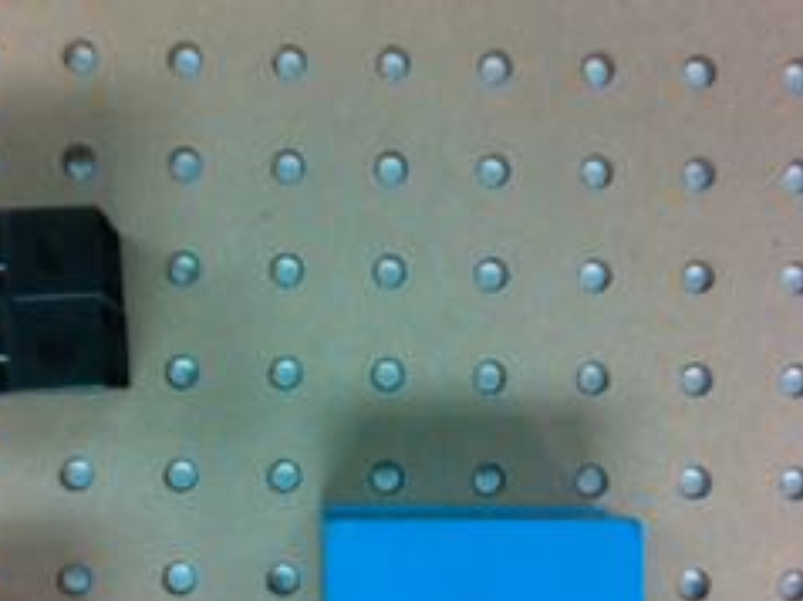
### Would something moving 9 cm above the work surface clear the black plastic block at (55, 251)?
yes

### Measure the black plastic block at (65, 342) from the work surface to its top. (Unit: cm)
3.9

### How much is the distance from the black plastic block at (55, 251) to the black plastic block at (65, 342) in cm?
1.8

